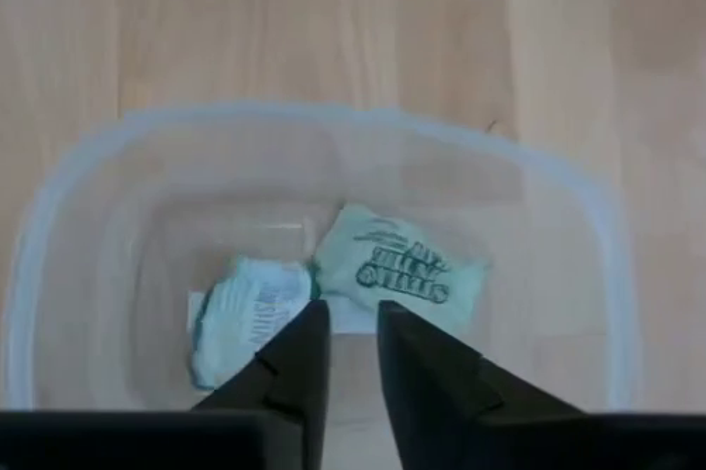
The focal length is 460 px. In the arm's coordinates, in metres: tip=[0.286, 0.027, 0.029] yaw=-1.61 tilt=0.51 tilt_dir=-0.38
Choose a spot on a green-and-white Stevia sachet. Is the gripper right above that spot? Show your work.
Green-and-white Stevia sachet: pixel (381, 263)
Spot straight below the gripper: (317, 311)
Gap right in the picture ~ 0.018 m
Gap up in the picture ~ 0.015 m
Picture right, in the arm's axes = (cos(yaw), sin(yaw)) = (cos(-1.61), sin(-1.61)) = (-0.039, -0.999)
Picture up, in the arm's axes = (-sin(yaw), cos(yaw)) = (0.999, -0.039)
Move = gap right * picture right + gap up * picture up = 0.018 * (-0.039, -0.999) + 0.015 * (0.999, -0.039) = (0.014, -0.019) m
Goal = tip + move = (0.286, 0.027) + (0.014, -0.019) = (0.300, 0.008) m
Distance to move = sqrt(0.014**2 + (-0.019)**2) = 0.024 m
Lined up (within 0.02 m)? 0.024 >= 0.02, so no
